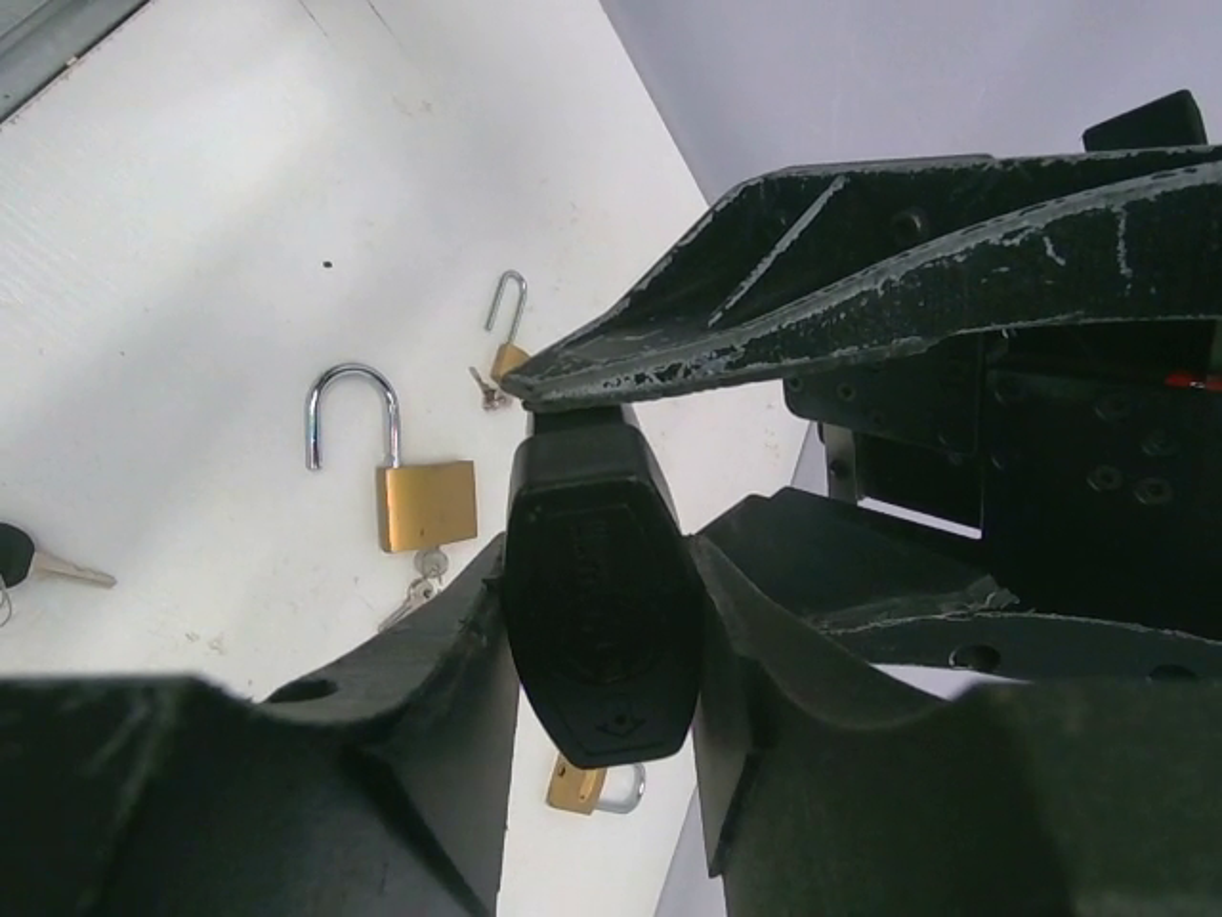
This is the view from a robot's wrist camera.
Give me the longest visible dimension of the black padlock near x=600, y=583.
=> 6.1 cm
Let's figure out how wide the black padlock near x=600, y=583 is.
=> 3.1 cm
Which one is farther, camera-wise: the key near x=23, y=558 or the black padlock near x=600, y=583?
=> The key
